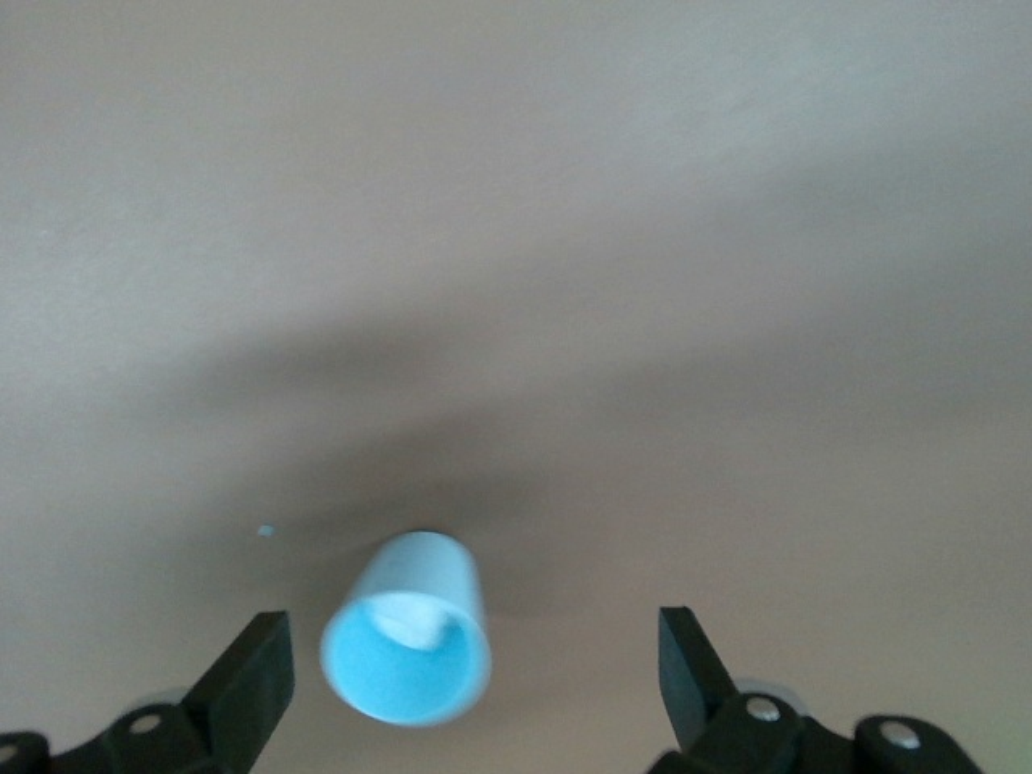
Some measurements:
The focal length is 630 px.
Input: How broad is the blue cup at (407, 653), in centimetres?
Output: 7.5
Input: The blue cup at (407, 653) is how far from the camera, in centimetres?
Output: 33.3
